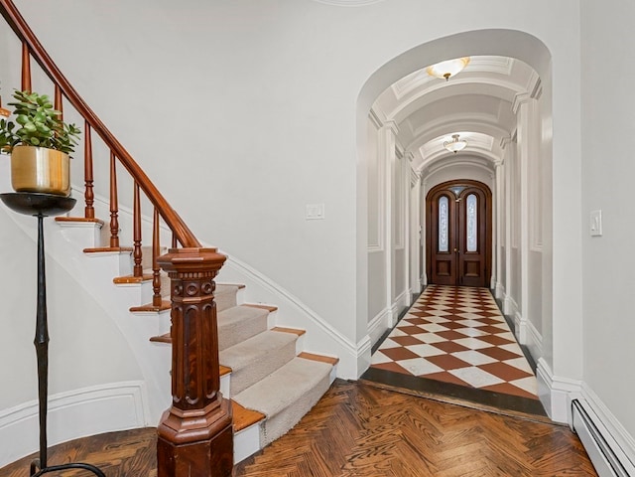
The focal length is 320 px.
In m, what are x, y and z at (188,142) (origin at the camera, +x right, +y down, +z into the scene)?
(-1.20, -0.88, 2.96)

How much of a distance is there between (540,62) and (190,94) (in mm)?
2735

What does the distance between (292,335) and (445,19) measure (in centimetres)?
239

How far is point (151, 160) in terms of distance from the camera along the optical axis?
118 inches

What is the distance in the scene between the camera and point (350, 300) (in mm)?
2354

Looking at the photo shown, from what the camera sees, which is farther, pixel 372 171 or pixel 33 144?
pixel 372 171

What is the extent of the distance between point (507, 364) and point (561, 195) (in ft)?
4.99

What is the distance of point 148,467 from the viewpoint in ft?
4.74

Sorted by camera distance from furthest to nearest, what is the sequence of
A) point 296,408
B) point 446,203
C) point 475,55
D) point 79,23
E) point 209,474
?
point 446,203
point 79,23
point 475,55
point 296,408
point 209,474

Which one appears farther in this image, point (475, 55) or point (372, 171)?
point (372, 171)

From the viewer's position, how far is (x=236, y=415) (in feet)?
5.10

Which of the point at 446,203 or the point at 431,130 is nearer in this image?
the point at 431,130

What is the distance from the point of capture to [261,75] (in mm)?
2672

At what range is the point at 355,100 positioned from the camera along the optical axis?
2344 millimetres

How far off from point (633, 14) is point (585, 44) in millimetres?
536

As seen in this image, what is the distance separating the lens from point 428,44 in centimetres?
217

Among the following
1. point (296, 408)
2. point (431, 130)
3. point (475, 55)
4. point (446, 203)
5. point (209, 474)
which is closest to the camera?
point (209, 474)

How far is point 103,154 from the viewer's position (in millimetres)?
2881

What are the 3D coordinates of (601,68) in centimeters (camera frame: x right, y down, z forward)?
(135, -81, 152)

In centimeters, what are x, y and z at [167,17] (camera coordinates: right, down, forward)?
(-139, -204, 296)

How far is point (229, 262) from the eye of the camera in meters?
2.78

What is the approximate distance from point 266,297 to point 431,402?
4.60 feet

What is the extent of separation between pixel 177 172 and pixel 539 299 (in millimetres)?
3370
